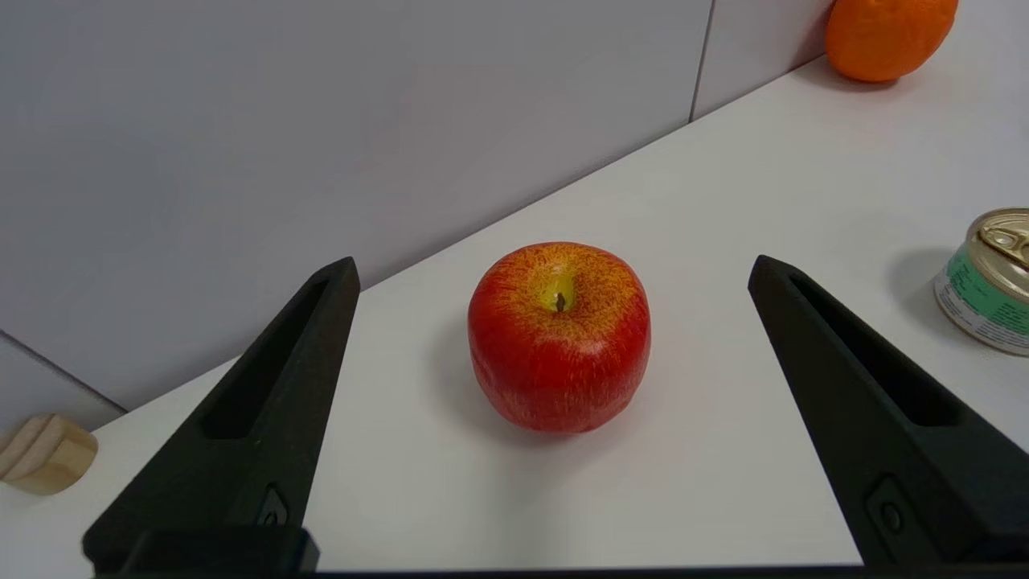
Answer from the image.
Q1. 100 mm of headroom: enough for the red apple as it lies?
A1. yes

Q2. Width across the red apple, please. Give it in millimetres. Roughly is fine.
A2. 72

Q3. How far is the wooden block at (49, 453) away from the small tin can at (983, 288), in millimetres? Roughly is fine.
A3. 438

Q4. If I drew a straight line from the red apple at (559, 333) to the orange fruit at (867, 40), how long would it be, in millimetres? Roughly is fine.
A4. 341

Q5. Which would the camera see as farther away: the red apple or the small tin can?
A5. small tin can

